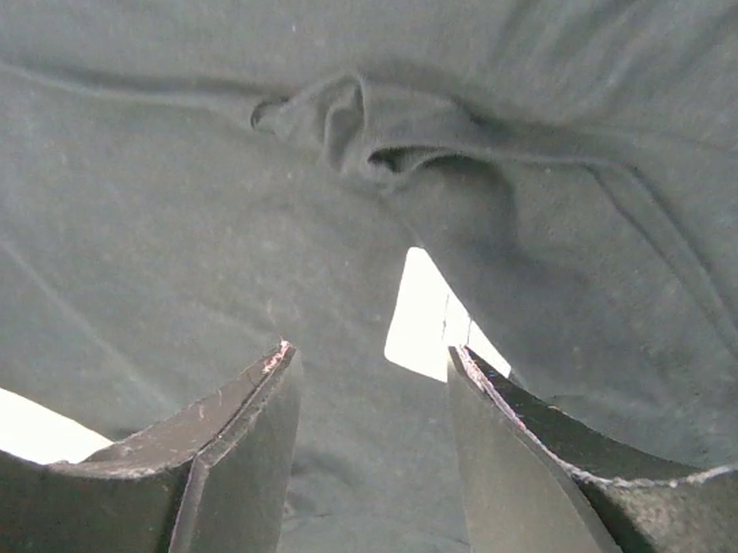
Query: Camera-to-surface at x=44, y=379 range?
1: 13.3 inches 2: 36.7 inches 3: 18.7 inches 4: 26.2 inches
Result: 1
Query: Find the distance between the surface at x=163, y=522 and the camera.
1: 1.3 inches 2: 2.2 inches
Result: 2
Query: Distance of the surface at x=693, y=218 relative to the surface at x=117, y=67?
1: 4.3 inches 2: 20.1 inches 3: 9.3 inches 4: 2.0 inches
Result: 3
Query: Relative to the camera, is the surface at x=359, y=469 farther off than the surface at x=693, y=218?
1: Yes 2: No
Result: 1
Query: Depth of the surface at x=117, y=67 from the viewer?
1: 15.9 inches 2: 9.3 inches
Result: 2
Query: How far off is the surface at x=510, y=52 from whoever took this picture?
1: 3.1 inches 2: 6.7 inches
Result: 2
